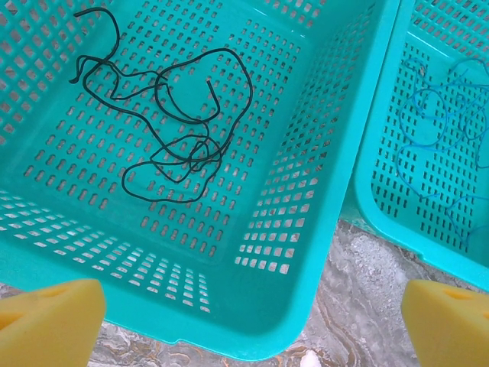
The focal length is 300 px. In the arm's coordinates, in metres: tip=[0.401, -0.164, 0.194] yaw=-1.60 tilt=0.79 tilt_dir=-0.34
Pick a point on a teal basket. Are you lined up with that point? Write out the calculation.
Teal basket: pixel (216, 273)
Going straight down, the gripper lands at: (201, 285)
Offset right in the image ≈ 0.018 m
Offset up in the image ≈ 0.009 m
Image right, in the arm's axes = (cos(yaw), sin(yaw)) = (cos(-1.60), sin(-1.60)) = (-0.029, -1.000)
Image up, in the arm's axes = (-sin(yaw), cos(yaw)) = (1.000, -0.029)
Move = offset right × image right + offset up × image up = 0.018 × (-0.029, -1.000) + 0.009 × (1.000, -0.029) = (0.008, -0.018) m
New position = tip + move = (0.401, -0.164) + (0.008, -0.018) = (0.409, -0.182) m
Length of the move = √(0.008² + (-0.018)²) = 0.01970 m
Lined up (within 0.02 m)? 0.01970 < 0.02, so yes
